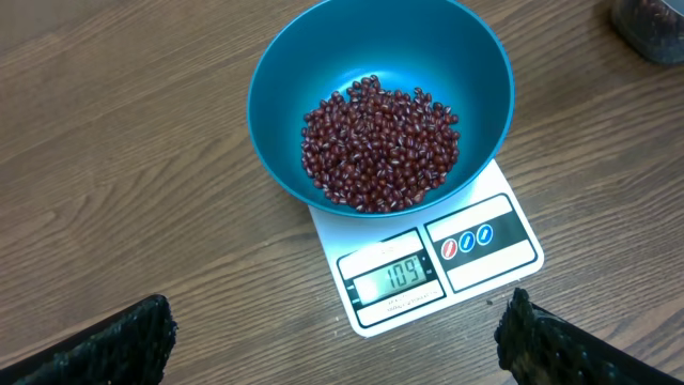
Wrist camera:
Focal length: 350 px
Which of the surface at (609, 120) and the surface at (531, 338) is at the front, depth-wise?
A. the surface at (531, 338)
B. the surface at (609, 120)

A

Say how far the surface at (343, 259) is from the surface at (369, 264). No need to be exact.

20mm

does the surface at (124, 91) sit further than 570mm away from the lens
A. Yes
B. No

B

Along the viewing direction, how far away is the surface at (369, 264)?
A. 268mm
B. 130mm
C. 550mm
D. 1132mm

A

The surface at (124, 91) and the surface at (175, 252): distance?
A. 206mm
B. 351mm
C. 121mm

A

